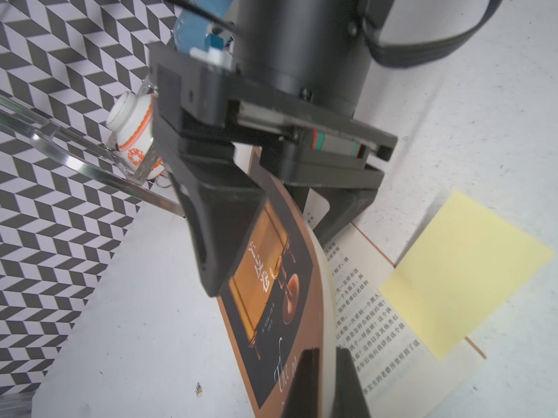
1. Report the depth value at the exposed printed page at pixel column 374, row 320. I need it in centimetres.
~15.1 cm
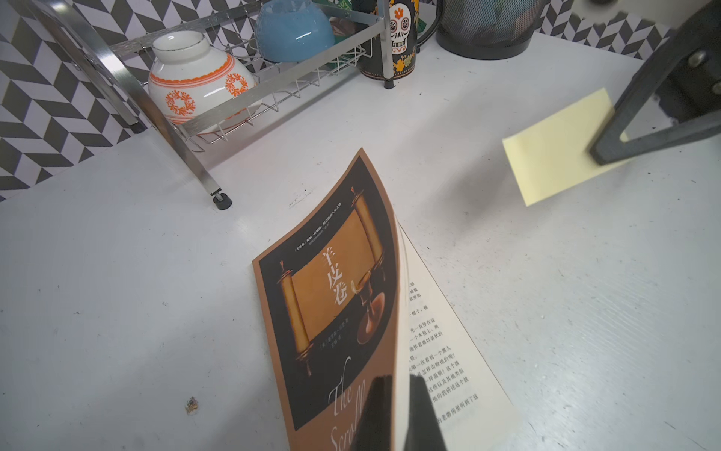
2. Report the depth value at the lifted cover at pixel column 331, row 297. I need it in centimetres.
~20.0 cm
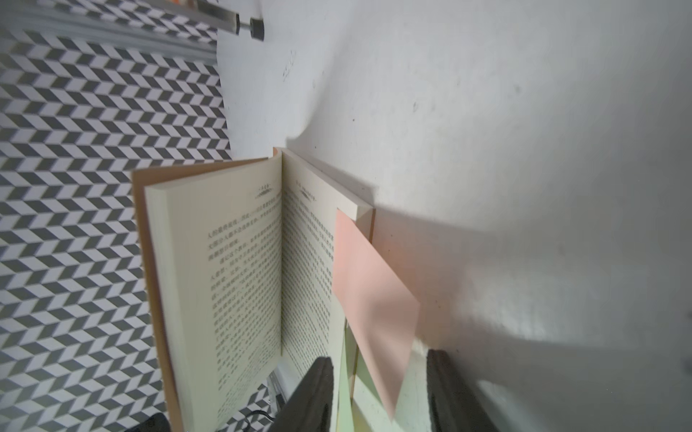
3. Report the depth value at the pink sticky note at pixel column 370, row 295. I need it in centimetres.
~10.9 cm
